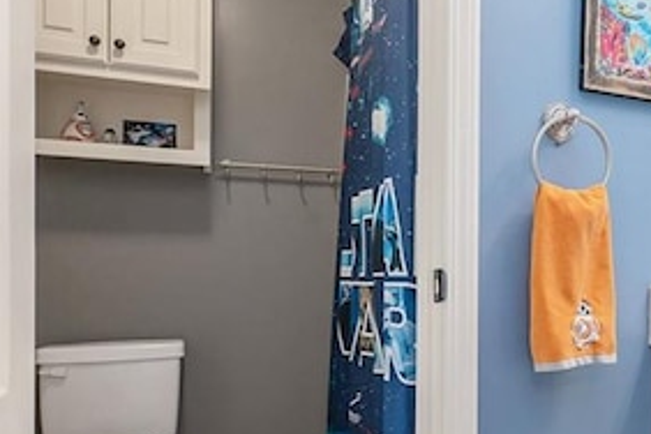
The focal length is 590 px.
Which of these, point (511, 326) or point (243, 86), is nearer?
point (511, 326)

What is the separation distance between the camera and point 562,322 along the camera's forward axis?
0.98m

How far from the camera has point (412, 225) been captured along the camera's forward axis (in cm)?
158

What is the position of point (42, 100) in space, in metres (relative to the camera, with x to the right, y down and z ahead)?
(-0.93, -0.39, 2.36)

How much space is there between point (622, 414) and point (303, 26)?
2034mm

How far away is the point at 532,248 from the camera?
3.36 feet

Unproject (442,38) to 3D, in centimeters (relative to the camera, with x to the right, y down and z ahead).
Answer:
(22, -32, 105)

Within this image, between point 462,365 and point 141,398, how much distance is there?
1516 mm

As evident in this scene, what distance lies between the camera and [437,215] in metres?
1.05

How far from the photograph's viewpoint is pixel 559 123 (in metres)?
1.05

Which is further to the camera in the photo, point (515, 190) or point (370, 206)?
point (370, 206)

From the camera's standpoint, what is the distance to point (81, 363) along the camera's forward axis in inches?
85.7

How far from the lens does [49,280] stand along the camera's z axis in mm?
2307

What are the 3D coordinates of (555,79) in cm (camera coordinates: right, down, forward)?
(44, -26, 108)

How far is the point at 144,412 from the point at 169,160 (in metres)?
0.88

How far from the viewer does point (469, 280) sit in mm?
1016

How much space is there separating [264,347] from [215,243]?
456mm

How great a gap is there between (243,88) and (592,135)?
168 centimetres

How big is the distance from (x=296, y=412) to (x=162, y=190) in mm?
1017

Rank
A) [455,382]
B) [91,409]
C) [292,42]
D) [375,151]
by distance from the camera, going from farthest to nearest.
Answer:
[292,42] > [91,409] > [375,151] > [455,382]

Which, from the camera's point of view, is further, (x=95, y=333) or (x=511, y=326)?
(x=95, y=333)

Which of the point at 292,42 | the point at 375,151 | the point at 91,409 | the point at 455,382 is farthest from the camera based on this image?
the point at 292,42

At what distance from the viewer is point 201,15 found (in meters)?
2.28
